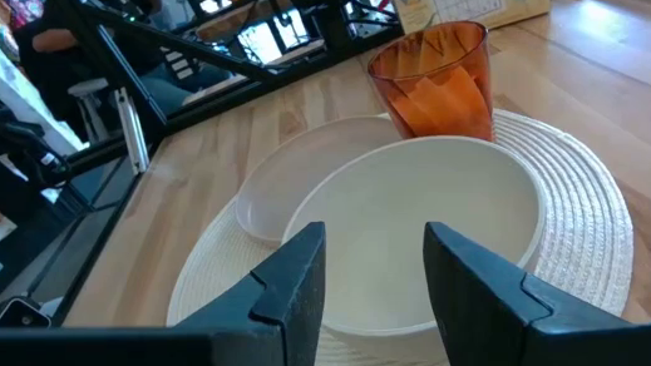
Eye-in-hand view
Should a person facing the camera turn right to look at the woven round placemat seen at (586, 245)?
no
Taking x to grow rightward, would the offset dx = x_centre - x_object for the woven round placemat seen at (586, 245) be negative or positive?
negative
